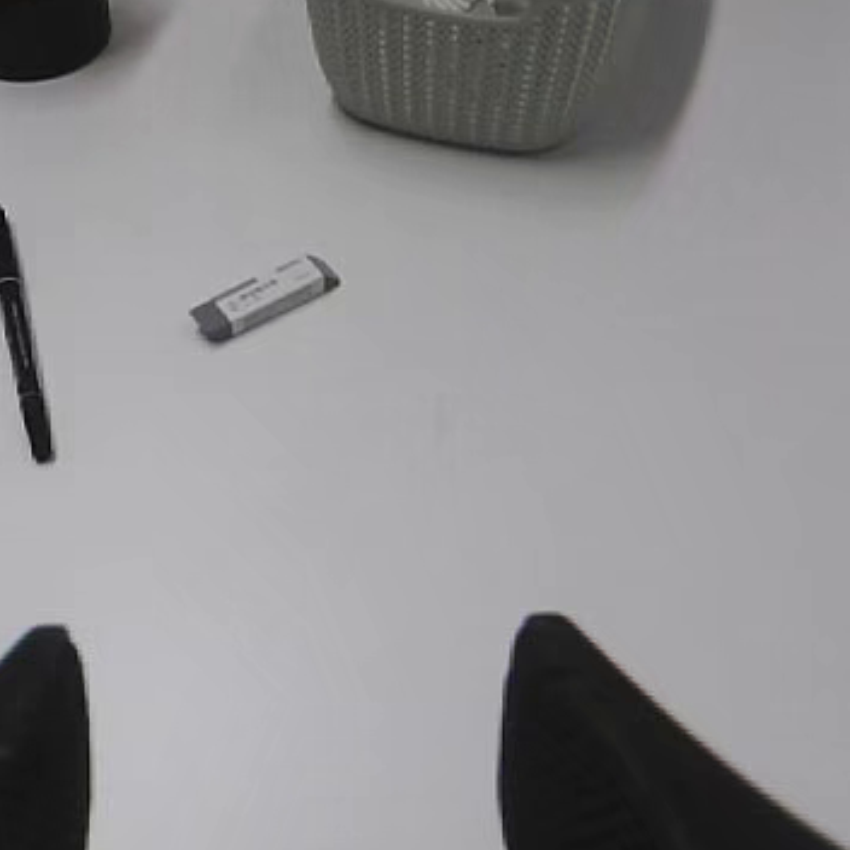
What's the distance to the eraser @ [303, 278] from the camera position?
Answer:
Approximately 18.8 inches.
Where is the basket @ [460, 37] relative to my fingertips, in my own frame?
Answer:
2.9 inches to the right, 1.3 inches up and 16.1 inches forward.
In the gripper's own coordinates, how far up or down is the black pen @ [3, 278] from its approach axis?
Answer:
2.3 inches down.
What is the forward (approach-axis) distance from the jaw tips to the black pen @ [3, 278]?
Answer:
Approximately 14.8 inches.
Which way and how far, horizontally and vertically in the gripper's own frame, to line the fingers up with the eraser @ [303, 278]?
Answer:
0.3 inches to the right and 2.2 inches down.
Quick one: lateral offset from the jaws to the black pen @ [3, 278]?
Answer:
4.5 inches to the left.
